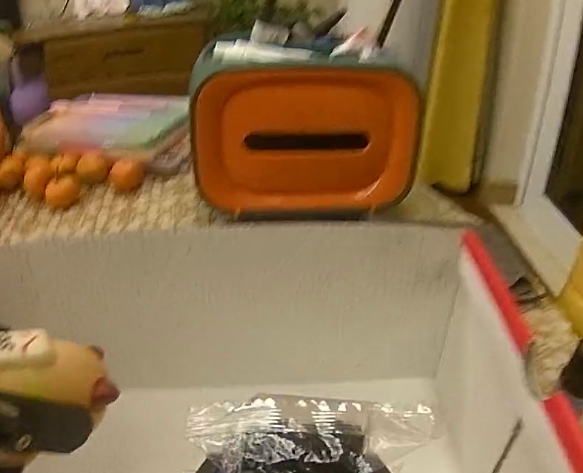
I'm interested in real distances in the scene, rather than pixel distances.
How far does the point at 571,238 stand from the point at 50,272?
135.3cm

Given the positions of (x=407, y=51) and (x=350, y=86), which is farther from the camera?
(x=407, y=51)

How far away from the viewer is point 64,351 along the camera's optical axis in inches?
7.25

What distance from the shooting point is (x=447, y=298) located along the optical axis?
297 millimetres

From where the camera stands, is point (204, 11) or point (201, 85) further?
point (204, 11)

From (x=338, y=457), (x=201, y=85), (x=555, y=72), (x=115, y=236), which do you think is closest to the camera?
(x=338, y=457)

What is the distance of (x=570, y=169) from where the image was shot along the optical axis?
147.8 centimetres

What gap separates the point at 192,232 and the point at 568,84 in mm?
1373

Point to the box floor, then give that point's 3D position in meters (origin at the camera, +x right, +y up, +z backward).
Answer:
(150, 443), at (-0.080, -0.113, -0.284)

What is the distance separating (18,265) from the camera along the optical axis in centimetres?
26.7

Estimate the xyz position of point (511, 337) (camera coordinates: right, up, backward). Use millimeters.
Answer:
(92, -40, -216)

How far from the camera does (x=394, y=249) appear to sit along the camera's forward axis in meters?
0.281

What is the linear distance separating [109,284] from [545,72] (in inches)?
55.75

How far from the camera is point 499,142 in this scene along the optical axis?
1555mm

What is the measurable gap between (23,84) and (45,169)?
1322 mm

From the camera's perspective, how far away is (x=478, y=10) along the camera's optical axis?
135.7 centimetres

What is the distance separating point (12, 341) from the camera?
0.175 m

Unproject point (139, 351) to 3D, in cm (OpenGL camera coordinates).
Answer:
(-8.7, -6.4, -30.3)
